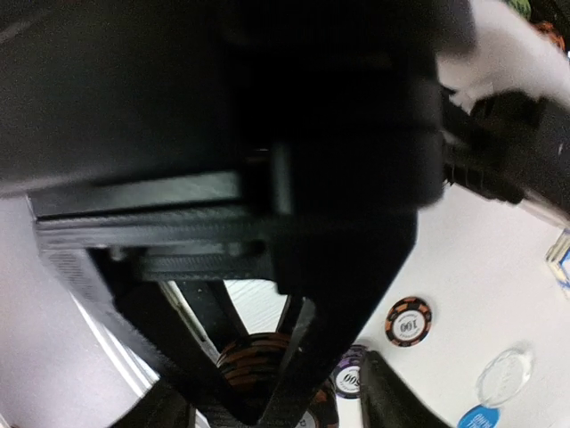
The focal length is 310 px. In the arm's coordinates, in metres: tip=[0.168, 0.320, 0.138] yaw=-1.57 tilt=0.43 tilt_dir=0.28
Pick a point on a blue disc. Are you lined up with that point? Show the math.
Blue disc: at (482, 416)
Going straight down, the gripper lands at: (276, 370)
Gap right in the image ~ 0.192 m
Gap up in the image ~ -0.163 m
Image right, in the arm's axes = (cos(yaw), sin(yaw)) = (cos(-1.57), sin(-1.57)) = (0.001, -1.000)
Image up, in the arm's axes = (-sin(yaw), cos(yaw)) = (1.000, 0.001)
Move = gap right * image right + gap up * image up = 0.192 * (0.001, -1.000) + (-0.163) * (1.000, 0.001) = (-0.163, -0.192) m
Goal = tip + move = (0.168, 0.320) + (-0.163, -0.192) = (0.005, 0.128) m
Length of the move = sqrt((-0.163)**2 + (-0.192)**2) = 0.252 m
Lined up (within 0.02 m)? 0.252 >= 0.02, so no
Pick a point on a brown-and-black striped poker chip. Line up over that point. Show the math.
Brown-and-black striped poker chip: at (411, 303)
Going straight down, the gripper lands at: (276, 370)
Gap right in the image ~ 0.091 m
Gap up in the image ~ -0.027 m, ignoring height (the point only appears above the landing spot because of the viewpoint)
Image right, in the arm's axes = (cos(yaw), sin(yaw)) = (cos(-1.57), sin(-1.57)) = (0.001, -1.000)
Image up, in the arm's axes = (-sin(yaw), cos(yaw)) = (1.000, 0.001)
Move = gap right * image right + gap up * image up = 0.091 * (0.001, -1.000) + (-0.027) * (1.000, 0.001) = (-0.027, -0.091) m
Goal = tip + move = (0.168, 0.320) + (-0.027, -0.091) = (0.141, 0.229) m
Length of the move = sqrt((-0.027)**2 + (-0.091)**2) = 0.095 m
Lined up before moving (within 0.02 m)? 0.095 >= 0.02, so no
